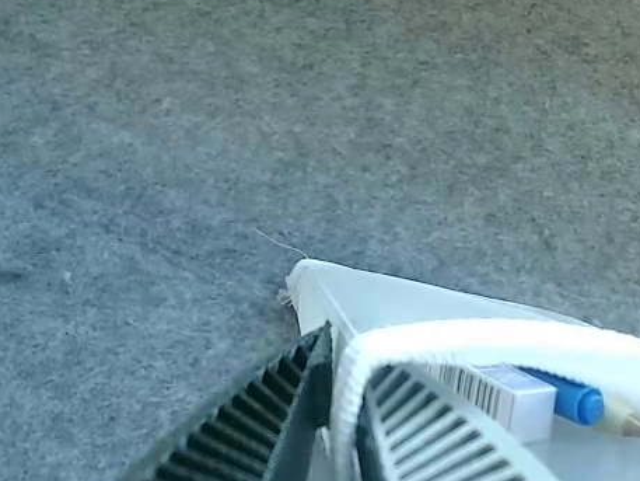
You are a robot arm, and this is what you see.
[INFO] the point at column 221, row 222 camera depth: 33.8 centimetres.
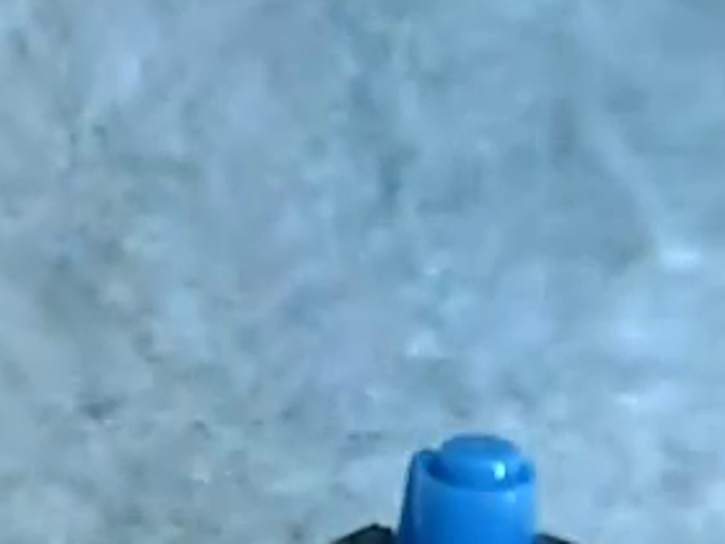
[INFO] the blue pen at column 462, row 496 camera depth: 11.4 centimetres.
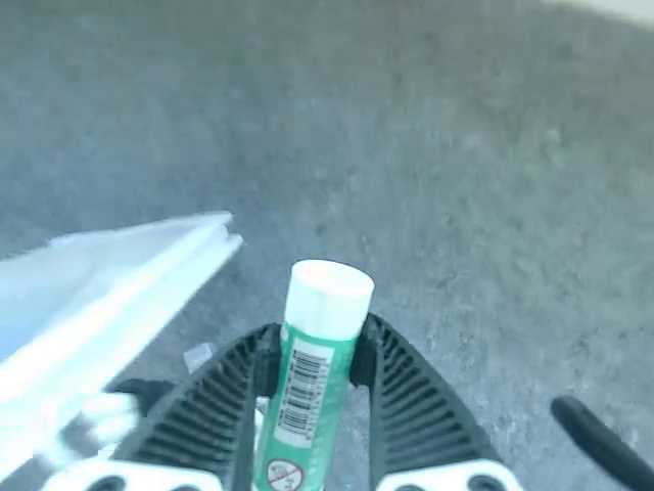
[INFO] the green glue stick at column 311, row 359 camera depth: 11.9 centimetres.
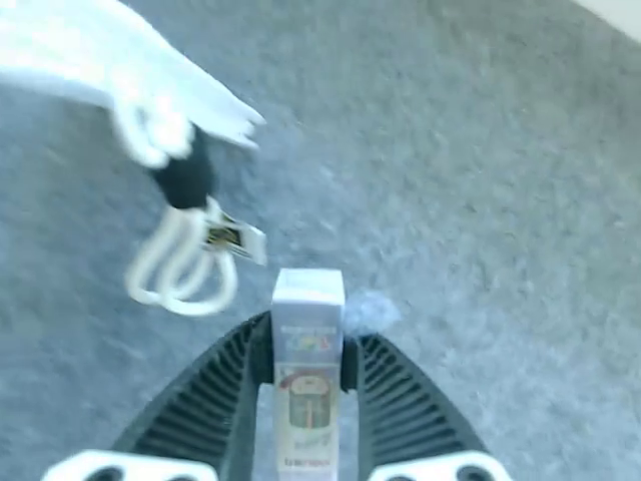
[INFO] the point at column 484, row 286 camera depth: 27.3 centimetres.
